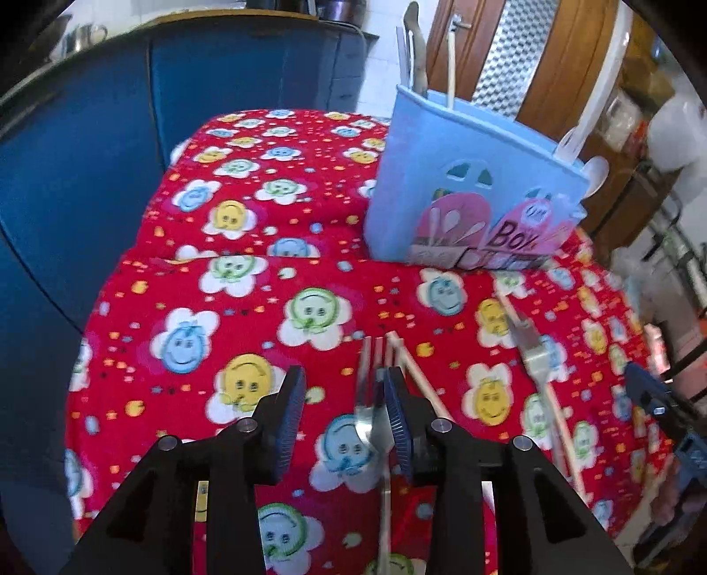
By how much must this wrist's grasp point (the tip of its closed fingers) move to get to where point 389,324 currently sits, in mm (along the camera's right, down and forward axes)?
(24, -22, 23)

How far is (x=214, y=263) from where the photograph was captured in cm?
15.4

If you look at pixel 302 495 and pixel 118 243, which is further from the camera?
pixel 118 243

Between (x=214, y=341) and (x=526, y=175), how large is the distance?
0.657 ft

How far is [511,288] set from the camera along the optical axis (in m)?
0.191

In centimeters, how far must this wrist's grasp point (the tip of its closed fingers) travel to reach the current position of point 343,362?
0.7

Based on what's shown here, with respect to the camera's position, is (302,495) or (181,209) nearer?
(302,495)

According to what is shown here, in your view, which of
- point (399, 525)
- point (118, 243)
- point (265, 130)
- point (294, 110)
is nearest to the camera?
point (399, 525)

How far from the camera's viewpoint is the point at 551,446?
119 mm

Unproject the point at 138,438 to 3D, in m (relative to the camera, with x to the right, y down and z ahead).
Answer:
(-0.100, 0.065, 0.089)

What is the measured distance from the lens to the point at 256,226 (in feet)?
0.631

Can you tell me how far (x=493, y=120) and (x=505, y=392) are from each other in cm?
19.1

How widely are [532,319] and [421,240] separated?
10.9 centimetres

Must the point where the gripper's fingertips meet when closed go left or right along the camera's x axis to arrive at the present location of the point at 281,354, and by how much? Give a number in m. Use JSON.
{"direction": "left", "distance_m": 0.033}

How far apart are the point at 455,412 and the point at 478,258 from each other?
0.114 meters

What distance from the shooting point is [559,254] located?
0.876 feet

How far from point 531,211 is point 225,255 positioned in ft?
0.702

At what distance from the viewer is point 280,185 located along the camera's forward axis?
0.211 metres

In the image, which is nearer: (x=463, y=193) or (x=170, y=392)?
(x=170, y=392)

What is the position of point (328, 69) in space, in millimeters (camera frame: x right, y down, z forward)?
(-79, -951, 809)

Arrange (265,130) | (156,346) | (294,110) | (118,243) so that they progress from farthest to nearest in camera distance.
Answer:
(118,243) > (294,110) > (265,130) > (156,346)

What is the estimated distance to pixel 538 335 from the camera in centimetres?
15.8

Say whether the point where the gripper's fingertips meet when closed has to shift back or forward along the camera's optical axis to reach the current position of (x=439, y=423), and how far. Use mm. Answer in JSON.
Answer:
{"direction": "back", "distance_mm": 53}

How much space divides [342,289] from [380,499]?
0.379 ft

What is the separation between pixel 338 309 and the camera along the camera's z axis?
0.500 ft

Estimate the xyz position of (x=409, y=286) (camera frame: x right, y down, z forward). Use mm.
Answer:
(40, -11, 171)

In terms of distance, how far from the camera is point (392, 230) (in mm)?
169
